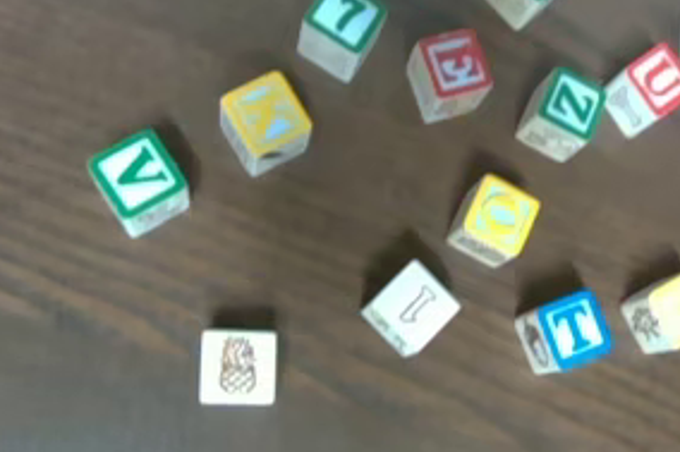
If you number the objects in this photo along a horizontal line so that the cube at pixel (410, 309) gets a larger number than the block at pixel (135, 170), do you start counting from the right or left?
left

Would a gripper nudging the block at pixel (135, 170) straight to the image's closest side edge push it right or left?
left

